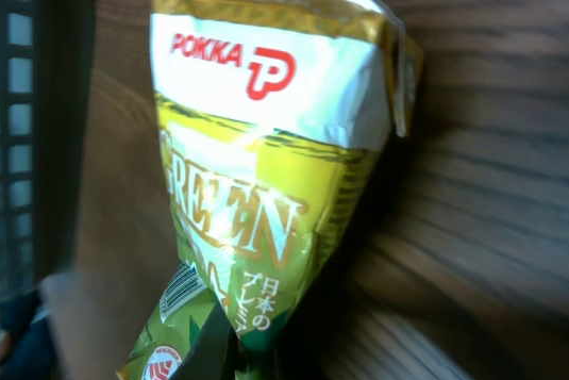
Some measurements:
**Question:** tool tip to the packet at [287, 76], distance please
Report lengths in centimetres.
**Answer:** The straight-line distance between the gripper tips and the packet at [287, 76] is 6.5 cm.

